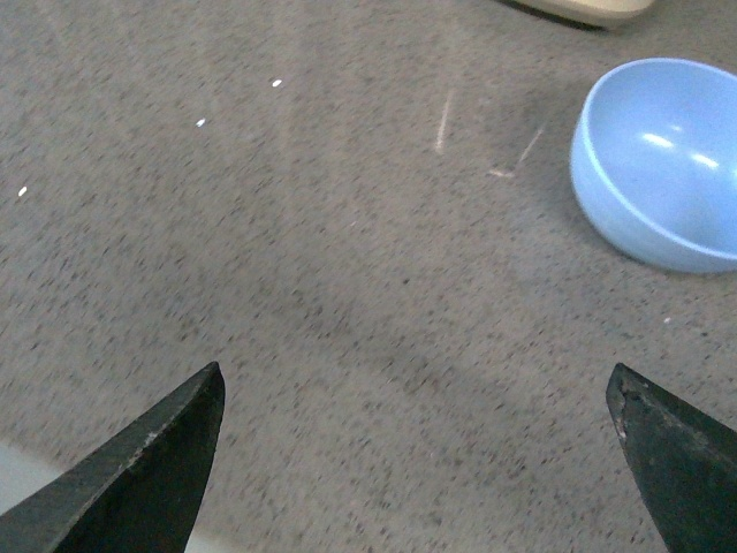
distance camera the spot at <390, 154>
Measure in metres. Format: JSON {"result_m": 0.294}
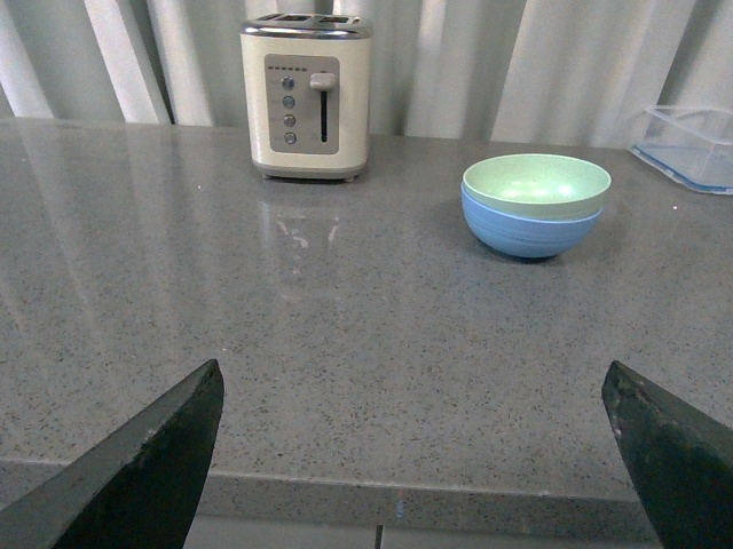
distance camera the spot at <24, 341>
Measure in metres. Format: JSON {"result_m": 0.321}
